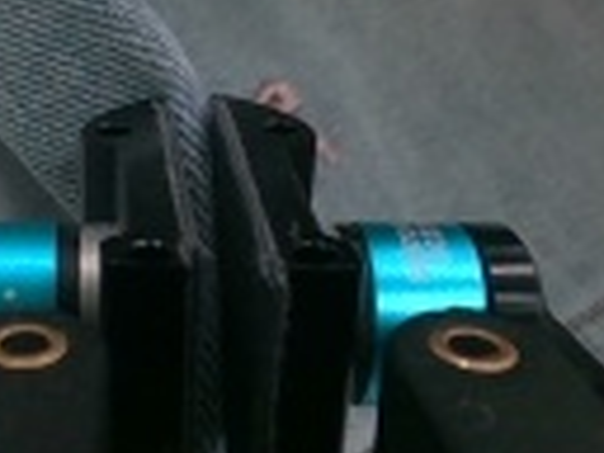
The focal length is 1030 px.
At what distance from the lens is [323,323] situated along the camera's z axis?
0.266 feet

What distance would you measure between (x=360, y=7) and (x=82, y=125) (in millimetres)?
77

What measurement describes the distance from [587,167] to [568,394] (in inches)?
4.33

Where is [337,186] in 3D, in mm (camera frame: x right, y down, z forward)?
(4, -6, 147)

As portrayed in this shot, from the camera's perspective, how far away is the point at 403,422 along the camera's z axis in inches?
2.94

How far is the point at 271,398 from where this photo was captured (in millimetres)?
83

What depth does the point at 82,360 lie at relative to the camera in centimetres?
6.9

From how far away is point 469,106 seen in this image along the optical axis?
0.173 metres

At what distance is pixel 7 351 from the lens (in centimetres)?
7.1

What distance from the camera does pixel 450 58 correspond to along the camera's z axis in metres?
0.175

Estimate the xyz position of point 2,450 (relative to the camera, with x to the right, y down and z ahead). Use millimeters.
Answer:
(-18, 14, 60)

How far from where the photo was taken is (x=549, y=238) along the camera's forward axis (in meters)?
0.164

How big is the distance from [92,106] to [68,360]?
43mm

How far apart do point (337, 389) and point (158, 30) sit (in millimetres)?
45

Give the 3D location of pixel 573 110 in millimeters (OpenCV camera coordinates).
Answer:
(44, -20, 182)

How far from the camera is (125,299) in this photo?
0.259 feet
